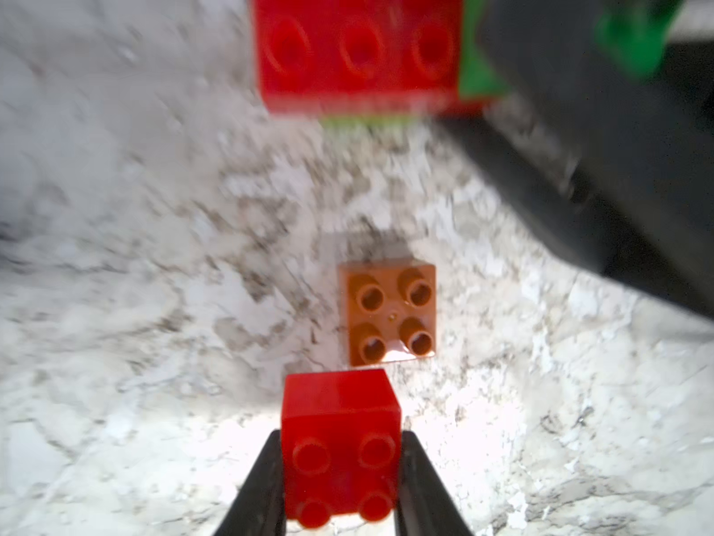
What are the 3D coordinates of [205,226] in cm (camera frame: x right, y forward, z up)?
(-5.5, 10.5, 1.4)

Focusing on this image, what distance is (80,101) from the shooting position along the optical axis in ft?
0.30

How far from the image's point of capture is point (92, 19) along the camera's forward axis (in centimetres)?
8.9

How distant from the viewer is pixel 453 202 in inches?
4.77

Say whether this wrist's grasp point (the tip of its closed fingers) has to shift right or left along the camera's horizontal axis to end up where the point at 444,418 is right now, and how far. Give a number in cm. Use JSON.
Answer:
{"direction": "right", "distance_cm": 4.6}

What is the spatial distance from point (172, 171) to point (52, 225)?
0.143ft

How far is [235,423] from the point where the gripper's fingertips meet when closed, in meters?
0.05

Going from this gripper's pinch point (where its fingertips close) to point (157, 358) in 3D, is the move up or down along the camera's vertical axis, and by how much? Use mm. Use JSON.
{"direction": "up", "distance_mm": 20}

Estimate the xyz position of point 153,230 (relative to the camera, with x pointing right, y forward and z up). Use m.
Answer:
(-0.072, 0.102, 0.012)

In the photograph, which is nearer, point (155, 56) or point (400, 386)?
point (155, 56)

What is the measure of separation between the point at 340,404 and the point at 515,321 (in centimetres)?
9.3

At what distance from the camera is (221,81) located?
0.10 metres

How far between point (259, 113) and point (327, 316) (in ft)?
0.24

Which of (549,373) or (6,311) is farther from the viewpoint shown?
(549,373)

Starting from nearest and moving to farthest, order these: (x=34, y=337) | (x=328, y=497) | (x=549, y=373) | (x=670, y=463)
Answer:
(x=328, y=497) < (x=34, y=337) < (x=549, y=373) < (x=670, y=463)

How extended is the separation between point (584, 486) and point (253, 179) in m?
0.21

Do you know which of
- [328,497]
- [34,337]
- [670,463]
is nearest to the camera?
[328,497]

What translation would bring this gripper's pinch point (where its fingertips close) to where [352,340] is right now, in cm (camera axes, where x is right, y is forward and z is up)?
(0.5, 0.9, 2.9)

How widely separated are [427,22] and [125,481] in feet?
0.59

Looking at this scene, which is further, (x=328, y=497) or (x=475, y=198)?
(x=475, y=198)

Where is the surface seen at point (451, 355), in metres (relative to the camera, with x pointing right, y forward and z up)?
(0.041, 0.133, -0.036)

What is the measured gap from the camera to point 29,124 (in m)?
0.09

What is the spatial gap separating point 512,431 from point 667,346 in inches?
3.32

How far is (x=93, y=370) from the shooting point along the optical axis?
10.5cm

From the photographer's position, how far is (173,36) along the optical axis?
3.69 inches

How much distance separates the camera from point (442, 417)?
0.452ft

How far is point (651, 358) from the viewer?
154mm
